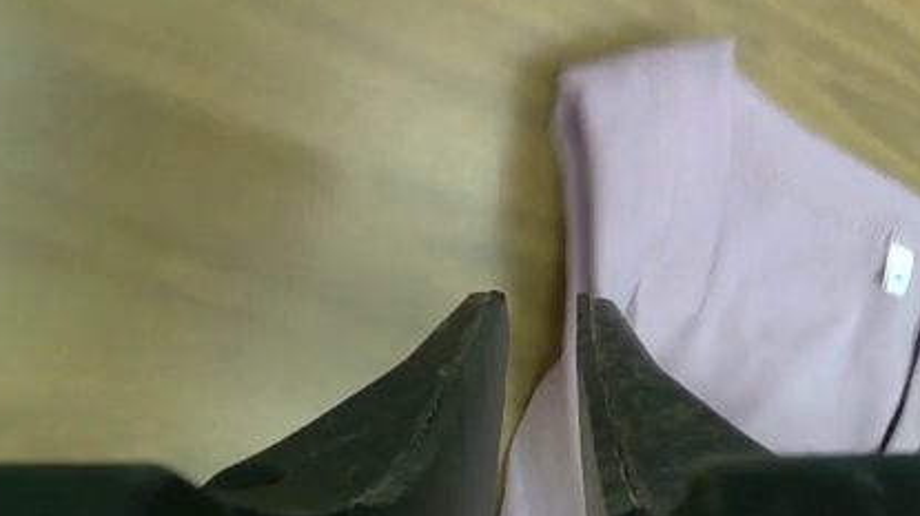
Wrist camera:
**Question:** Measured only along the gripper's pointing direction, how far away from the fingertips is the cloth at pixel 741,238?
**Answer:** 0.085 m

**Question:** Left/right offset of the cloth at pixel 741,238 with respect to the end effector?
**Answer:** 0.059 m to the right

